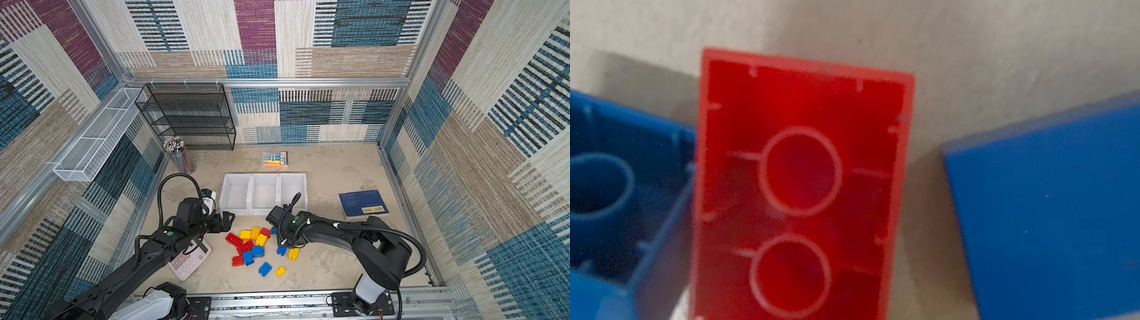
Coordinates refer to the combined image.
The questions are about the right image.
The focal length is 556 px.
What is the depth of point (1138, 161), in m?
0.088
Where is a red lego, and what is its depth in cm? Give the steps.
Location: (799, 220)
Edge pixels: (694, 210), (894, 234)
Span in the image = √((894 - 694)² + (234 - 210)²) = 201 px
True span ≈ 3.1 cm
Depth = focal length × true span / span in the image = 556 × 3.1 / 201 = 8.6 cm
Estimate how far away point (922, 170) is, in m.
0.107
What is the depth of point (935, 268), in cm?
11.0
